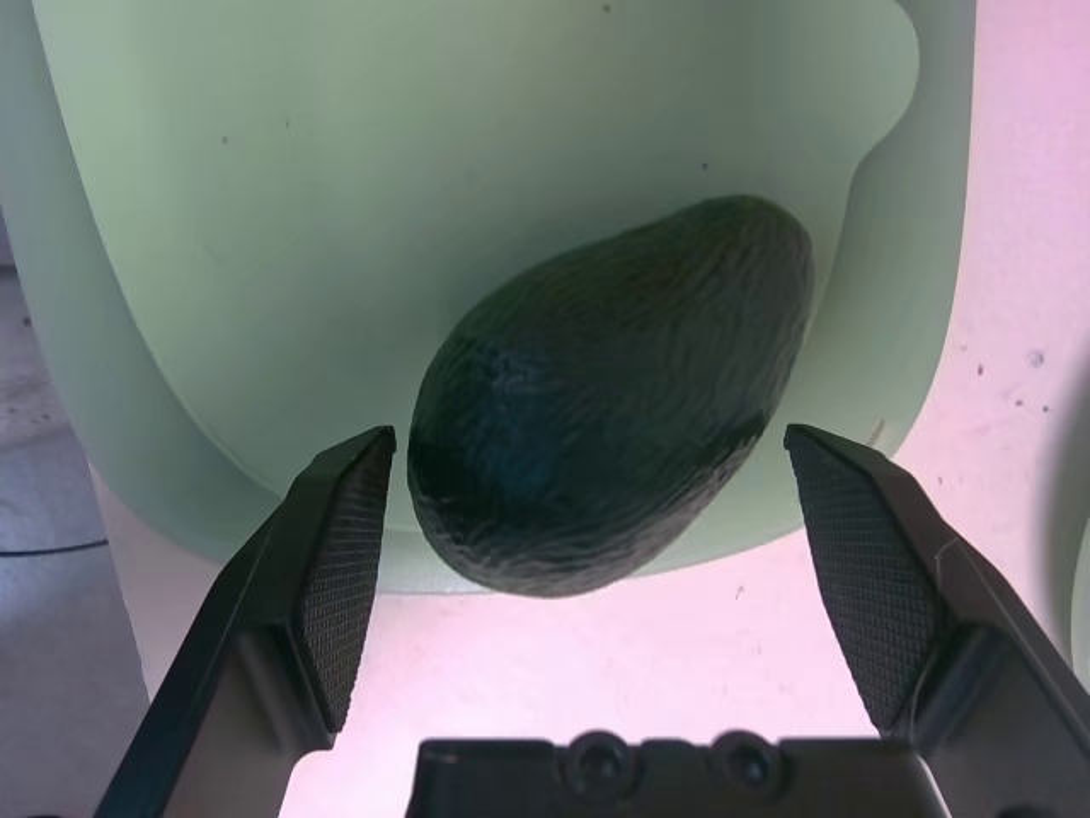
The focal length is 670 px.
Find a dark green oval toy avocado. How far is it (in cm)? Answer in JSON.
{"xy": [596, 399], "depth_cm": 10.4}
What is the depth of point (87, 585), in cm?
105.0
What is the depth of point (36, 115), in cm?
13.7
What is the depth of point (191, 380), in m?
0.150
